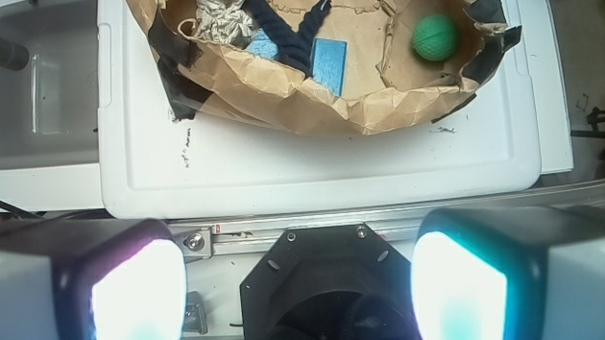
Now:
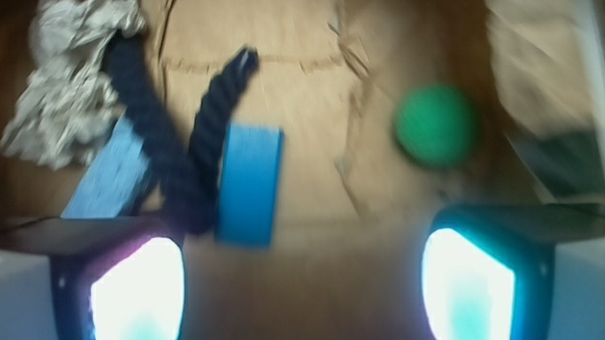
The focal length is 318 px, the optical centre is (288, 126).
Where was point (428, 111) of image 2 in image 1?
[431, 29]
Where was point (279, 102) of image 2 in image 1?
[343, 30]
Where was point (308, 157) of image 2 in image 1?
[360, 62]
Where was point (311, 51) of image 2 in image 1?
[361, 1]
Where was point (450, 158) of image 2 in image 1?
[444, 54]
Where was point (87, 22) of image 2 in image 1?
out of view
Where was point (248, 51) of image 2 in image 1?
out of view
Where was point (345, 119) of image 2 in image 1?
[382, 40]
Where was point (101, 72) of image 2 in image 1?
[242, 8]
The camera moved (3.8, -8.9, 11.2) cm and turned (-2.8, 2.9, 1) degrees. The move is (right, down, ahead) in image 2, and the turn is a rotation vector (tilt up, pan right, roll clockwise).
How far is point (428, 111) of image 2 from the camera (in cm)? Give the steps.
Same point in image 1: (431, 29)
Lens distortion: small
Without the rotation = (431, 29) rotated by (2.8, -2.9, -1) degrees = (412, 12)
Disparity in y = 12 − 111 = -99 px
Pixels from centre = 12 − 126 = -114 px
Depth = (focal length × move down − pixels from centre × move ahead) / disparity = (318 × (-8.9) − (-114) × 11.2) / (-99) = (-2830.2 − (-1276.8)) / (-99) = -1553.4 / (-99) = 15.7 cm
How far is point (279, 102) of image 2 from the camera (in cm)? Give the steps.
Same point in image 1: (343, 30)
Lens distortion: small
Without the rotation = (343, 30) rotated by (2.8, -2.9, -1) degrees = (325, 13)
Disparity in y = 13 − 102 = -89 px
Pixels from centre = 13 − 126 = -113 px
Depth = (focal length × move down − pixels from centre × move ahead) / disparity = (318 × (-8.9) − (-113) × 11.2) / (-89) = (-2830.2 − (-1265.6)) / (-89) = -1564.6 / (-89) = 17.6 cm
